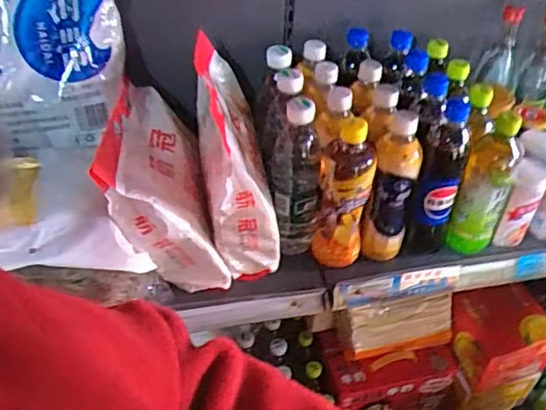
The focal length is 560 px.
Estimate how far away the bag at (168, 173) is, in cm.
69.9
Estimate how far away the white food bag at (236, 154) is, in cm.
70.5
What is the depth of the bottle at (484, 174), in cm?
72.9
